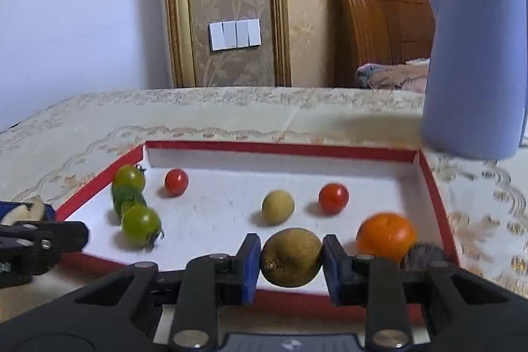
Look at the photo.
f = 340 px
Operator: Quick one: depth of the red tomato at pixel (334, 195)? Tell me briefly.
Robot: 286 mm, roughly.
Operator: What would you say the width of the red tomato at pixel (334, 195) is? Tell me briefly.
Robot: Around 27 mm, I'd say.
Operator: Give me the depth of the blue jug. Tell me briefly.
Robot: It's 363 mm away.
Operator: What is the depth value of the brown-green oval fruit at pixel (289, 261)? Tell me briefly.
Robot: I'd say 129 mm.
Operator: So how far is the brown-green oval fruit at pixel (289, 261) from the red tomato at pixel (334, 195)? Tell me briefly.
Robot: Just about 162 mm.
